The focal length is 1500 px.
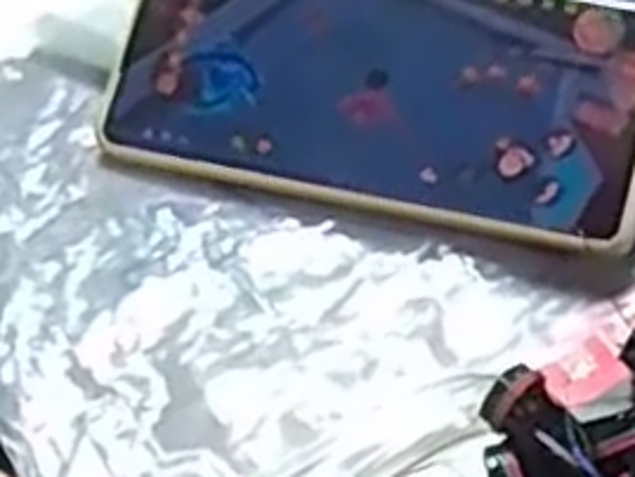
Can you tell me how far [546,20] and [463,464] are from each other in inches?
5.12

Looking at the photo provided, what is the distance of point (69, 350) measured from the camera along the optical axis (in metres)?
0.415

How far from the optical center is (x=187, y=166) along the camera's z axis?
1.460ft

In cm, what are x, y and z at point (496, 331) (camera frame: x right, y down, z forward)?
(4.8, 2.5, 40.4)

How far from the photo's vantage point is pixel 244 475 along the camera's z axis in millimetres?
388

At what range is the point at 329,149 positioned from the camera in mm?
433

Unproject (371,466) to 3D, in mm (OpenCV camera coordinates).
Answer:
(14, 58, 386)

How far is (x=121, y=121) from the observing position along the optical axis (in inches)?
17.91

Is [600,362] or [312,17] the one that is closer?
[600,362]

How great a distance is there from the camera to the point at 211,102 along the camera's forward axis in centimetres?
44.9

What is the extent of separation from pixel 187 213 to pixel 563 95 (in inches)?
4.50

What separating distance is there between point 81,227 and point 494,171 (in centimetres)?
12.2

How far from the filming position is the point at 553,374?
1.269 ft

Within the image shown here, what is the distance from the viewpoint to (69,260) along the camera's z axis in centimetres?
43.6

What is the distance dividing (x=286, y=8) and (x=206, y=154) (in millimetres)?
50

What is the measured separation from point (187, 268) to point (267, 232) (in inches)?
0.99

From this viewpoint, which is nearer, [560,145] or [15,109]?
[560,145]

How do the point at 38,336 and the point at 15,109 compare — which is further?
the point at 15,109

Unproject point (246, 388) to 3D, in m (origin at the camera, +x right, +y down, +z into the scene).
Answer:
(-0.019, 0.040, 0.403)

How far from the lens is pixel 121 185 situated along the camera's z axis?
17.80 inches

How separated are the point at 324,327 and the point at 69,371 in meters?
0.069
